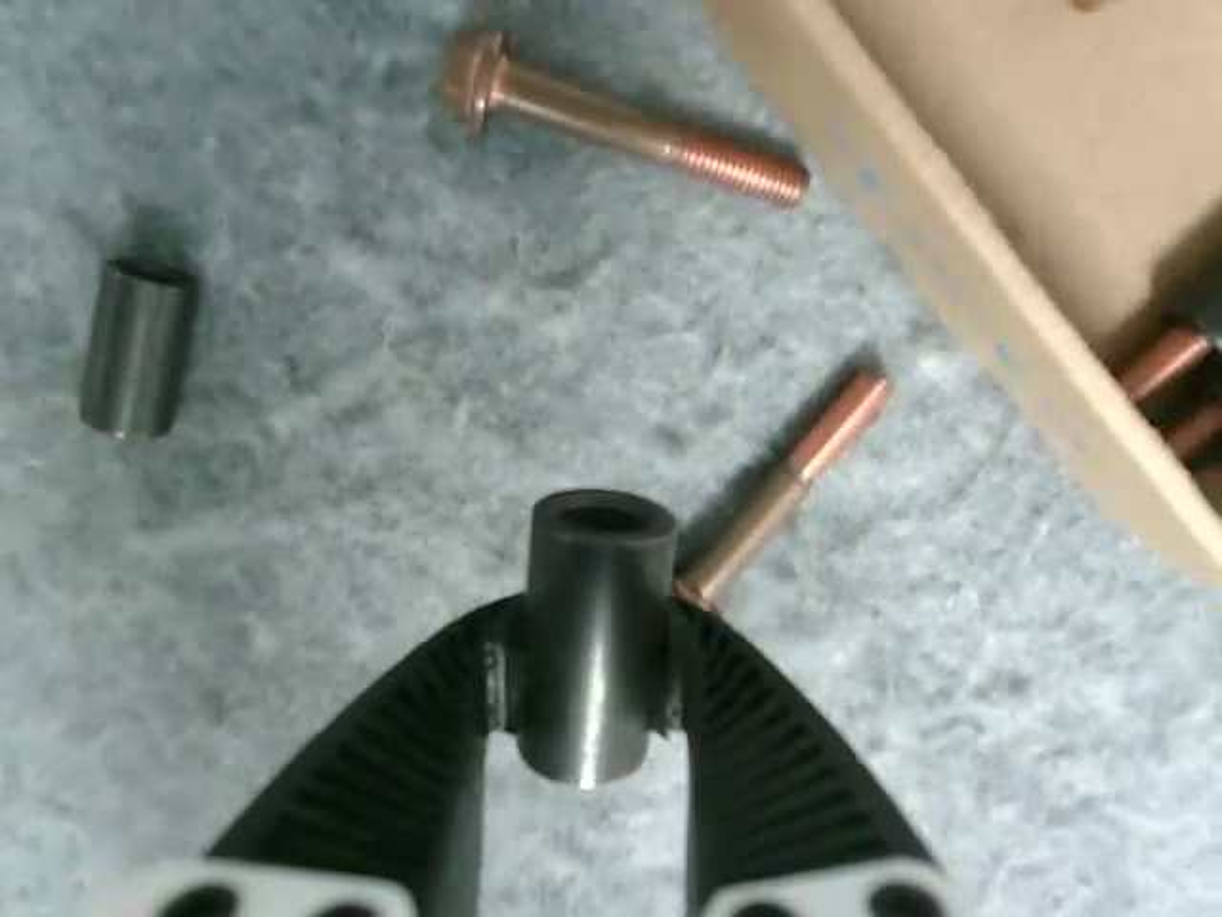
**In top-left-origin pixel coordinates, would checking whether the y of the loose sleeve located at x=140, y=344 is below the y of the black sleeve located at x=602, y=575 numerically return true?**
yes

**Suppose something hits the bolt located at x=793, y=476 on the side next to the loose sleeve located at x=140, y=344. Does the bolt located at x=793, y=476 move left or right in the image?**
right

**Which horizontal direction in the camera image points from the bolt located at x=793, y=476 toward the loose sleeve located at x=140, y=344: right or left?**
left

**Pulled directly away from the camera, would the bolt located at x=793, y=476 lead the way ahead of the black sleeve located at x=602, y=575?**
yes

**In a camera coordinate system whose z axis points into the scene, would the black sleeve located at x=602, y=575 sit at a higher z than the bolt located at x=793, y=476?**
no

